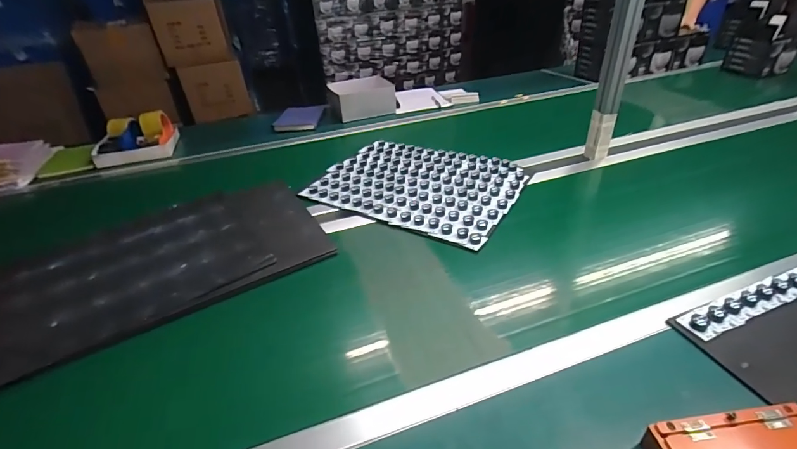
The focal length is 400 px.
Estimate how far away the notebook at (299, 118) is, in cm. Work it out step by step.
Opposite edges: (273, 128), (326, 106)
Real size ≈ 20.4 cm
Apparent size = √((326 - 273)² + (128 - 106)²) = 57 px
Distance = focal length · real size / apparent size = 400 · 20.4 / 57 = 143.2 cm
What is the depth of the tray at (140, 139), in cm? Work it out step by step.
Opposite edges: (91, 151), (179, 136)
Real size ≈ 27.3 cm
Apparent size = √((179 - 91)² + (151 - 136)²) = 89 px
Distance = focal length · real size / apparent size = 400 · 27.3 / 89 = 122.7 cm
